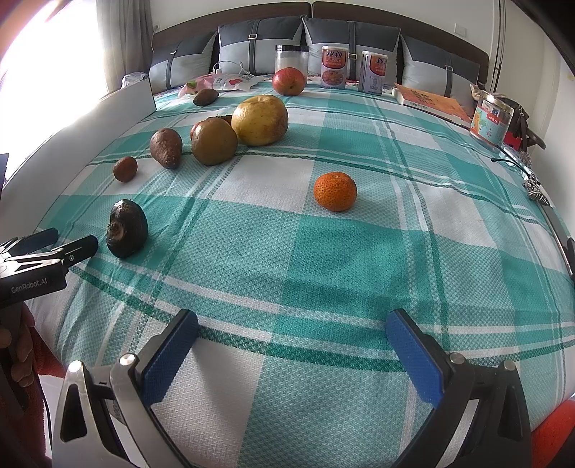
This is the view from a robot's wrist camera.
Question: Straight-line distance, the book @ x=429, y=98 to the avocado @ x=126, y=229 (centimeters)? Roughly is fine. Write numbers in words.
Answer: Sixty-eight centimetres.

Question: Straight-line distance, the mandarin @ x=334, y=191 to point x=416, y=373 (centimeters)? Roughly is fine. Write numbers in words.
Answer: Twelve centimetres.

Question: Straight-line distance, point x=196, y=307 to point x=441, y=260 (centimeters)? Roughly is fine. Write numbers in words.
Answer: Sixteen centimetres.

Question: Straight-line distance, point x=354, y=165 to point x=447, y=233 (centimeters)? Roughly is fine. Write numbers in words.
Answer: Eleven centimetres.

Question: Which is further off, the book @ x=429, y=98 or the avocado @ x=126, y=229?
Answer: The book.

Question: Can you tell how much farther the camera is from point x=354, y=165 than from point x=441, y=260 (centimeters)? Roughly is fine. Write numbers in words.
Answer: Seven centimetres.

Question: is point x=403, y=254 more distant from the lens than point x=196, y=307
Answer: Yes.

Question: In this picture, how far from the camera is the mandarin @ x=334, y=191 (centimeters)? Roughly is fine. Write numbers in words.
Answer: Fifteen centimetres.

